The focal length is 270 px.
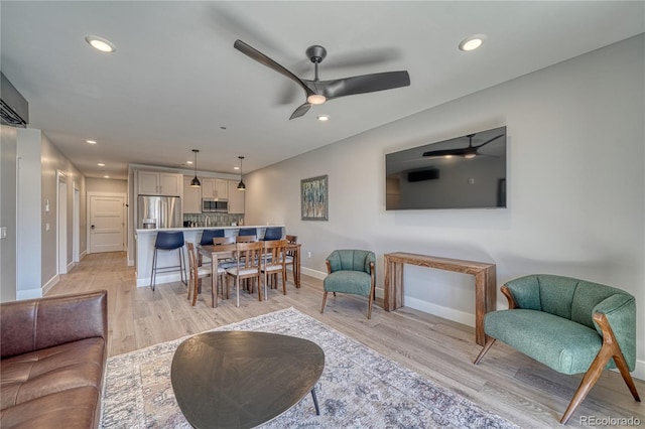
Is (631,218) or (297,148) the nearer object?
(631,218)

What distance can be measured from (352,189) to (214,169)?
4673mm

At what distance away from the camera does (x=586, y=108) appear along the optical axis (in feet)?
7.45

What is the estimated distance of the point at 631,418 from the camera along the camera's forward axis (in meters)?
1.68

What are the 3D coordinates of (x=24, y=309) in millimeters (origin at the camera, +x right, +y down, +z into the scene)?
(-1824, 583, 1643)

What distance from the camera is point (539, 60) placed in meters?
2.34

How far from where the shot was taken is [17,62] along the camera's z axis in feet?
7.45

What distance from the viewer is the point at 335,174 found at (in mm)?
4828

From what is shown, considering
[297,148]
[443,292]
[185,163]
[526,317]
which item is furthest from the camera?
[185,163]

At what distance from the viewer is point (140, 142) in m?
4.70

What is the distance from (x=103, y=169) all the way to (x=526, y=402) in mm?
9746

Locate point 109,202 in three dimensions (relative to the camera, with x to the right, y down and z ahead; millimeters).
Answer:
(-7220, -393, 9086)

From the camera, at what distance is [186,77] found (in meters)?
2.52

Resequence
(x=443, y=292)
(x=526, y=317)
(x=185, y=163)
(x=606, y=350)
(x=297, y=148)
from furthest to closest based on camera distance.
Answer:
1. (x=185, y=163)
2. (x=297, y=148)
3. (x=443, y=292)
4. (x=526, y=317)
5. (x=606, y=350)

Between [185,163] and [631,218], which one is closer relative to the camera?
[631,218]

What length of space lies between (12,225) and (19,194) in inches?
56.7

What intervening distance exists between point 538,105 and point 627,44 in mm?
623

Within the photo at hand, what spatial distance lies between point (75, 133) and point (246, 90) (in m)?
3.38

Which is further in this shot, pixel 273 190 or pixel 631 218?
pixel 273 190

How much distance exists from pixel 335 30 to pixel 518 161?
2.14m

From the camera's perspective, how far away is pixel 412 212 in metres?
3.58

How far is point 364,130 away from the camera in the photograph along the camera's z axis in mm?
4184

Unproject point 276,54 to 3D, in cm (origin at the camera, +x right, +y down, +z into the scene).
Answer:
(-38, -131, 220)
